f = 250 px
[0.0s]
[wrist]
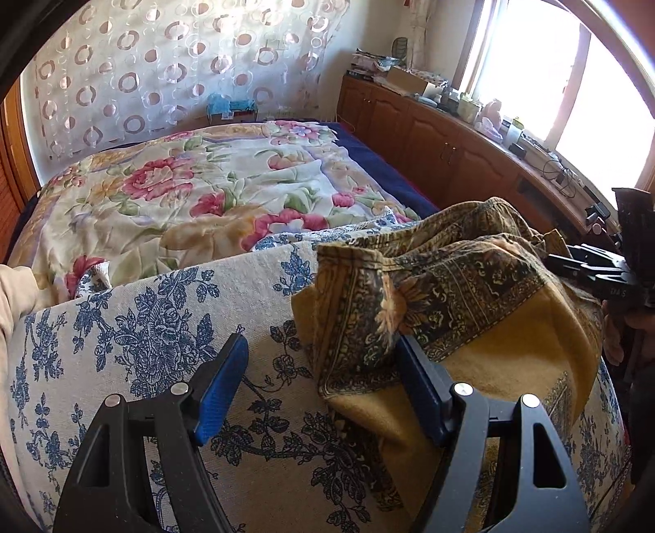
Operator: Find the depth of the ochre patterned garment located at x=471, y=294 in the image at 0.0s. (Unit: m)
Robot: 0.12 m
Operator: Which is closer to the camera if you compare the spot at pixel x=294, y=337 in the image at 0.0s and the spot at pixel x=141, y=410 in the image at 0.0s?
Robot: The spot at pixel x=141, y=410 in the image at 0.0s
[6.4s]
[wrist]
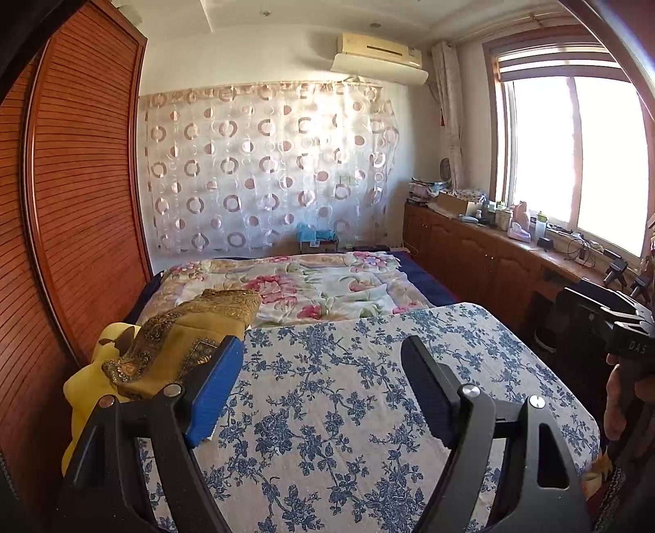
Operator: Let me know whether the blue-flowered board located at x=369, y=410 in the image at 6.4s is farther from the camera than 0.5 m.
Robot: No
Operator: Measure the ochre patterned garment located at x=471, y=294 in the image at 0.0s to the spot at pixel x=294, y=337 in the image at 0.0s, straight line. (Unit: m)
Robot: 0.10 m
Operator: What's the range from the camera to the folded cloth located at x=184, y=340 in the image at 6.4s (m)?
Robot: 0.31 m
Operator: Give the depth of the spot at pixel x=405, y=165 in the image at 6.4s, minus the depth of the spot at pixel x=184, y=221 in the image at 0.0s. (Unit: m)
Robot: 1.52 m
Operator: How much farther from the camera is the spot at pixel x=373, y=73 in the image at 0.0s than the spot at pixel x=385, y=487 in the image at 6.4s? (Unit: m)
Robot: 1.09 m
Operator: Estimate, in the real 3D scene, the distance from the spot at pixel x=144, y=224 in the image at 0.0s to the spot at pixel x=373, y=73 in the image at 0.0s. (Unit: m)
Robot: 1.66 m
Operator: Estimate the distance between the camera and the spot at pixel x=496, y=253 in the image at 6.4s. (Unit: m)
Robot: 1.23 m
